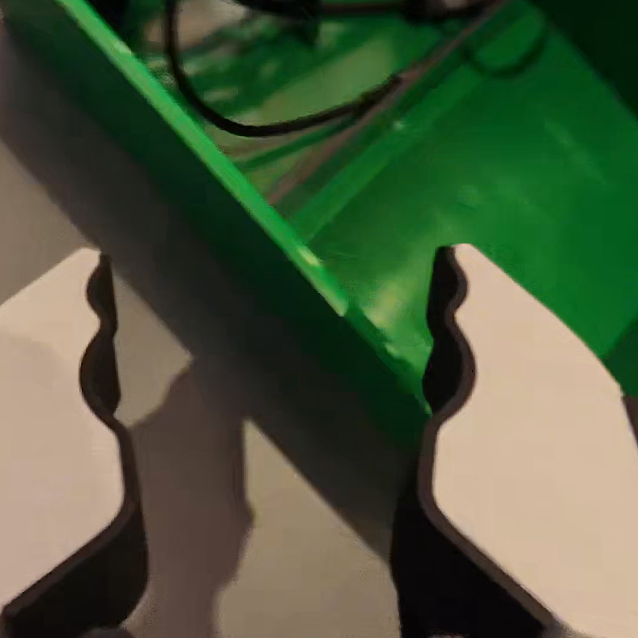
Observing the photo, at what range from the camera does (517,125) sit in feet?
0.934

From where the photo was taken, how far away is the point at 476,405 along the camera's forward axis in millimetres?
89

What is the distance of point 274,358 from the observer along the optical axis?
0.244m

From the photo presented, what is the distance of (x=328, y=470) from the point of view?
24.4 centimetres

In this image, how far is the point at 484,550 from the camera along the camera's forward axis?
0.070 m

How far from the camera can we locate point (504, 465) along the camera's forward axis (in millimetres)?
81

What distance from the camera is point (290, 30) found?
26.4cm

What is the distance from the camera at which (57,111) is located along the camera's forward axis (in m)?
0.236
